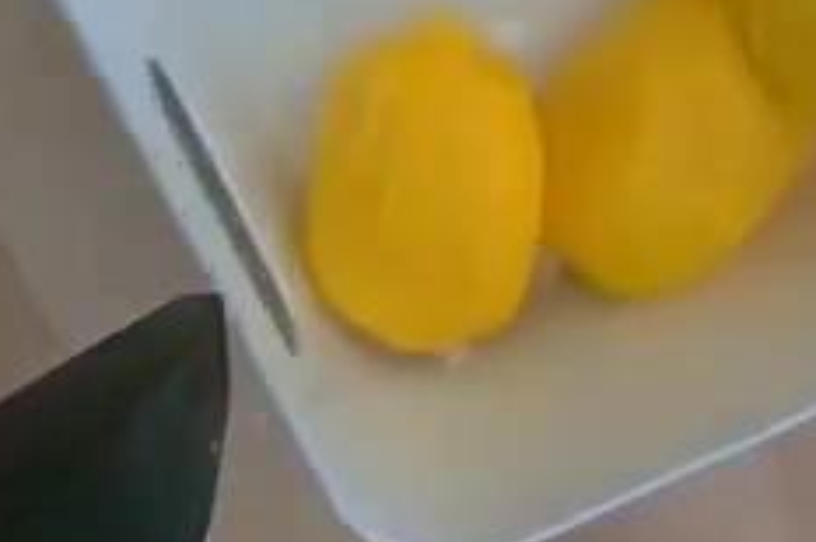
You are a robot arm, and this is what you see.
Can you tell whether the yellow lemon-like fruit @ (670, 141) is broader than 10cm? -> No.
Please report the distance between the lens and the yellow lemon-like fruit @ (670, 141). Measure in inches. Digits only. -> 8.0
